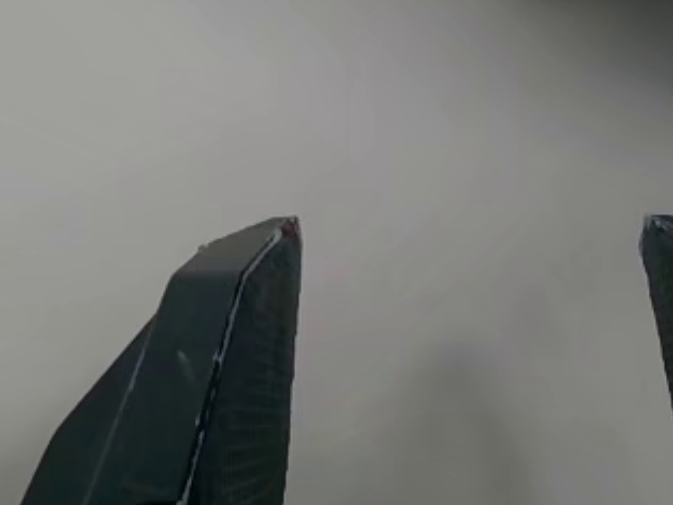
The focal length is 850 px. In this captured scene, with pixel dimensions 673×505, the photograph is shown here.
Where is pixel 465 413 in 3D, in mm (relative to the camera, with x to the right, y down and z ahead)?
(18, 22, 119)

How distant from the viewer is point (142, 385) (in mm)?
70

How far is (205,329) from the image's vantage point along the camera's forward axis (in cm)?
7.3

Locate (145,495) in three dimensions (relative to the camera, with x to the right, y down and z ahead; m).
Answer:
(-0.013, 0.017, 0.062)

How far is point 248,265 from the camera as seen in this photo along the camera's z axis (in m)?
0.083

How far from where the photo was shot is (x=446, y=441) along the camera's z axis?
117 millimetres

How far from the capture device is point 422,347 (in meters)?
0.127

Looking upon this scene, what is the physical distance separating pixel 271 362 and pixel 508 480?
0.040m

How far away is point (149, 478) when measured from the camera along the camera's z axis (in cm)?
6.3

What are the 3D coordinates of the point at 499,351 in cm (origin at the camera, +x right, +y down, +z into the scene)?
(2.4, 1.4, 12.4)

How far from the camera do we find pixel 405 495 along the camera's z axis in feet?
0.368

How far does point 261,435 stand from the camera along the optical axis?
7.9 centimetres

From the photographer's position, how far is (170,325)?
0.075 m
